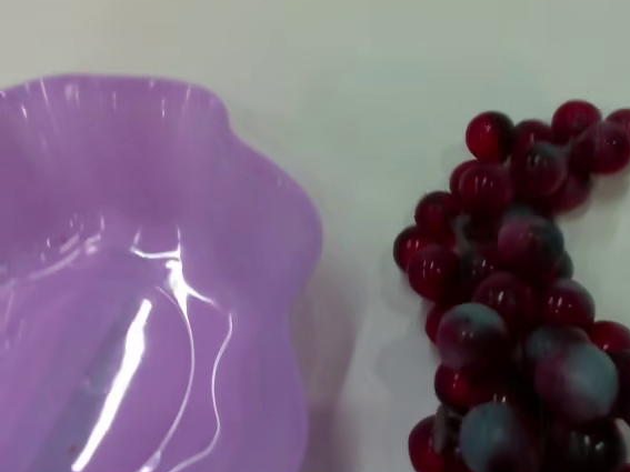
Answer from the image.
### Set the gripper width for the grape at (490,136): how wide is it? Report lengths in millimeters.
17 mm.

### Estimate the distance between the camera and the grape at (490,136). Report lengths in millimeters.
241 mm.

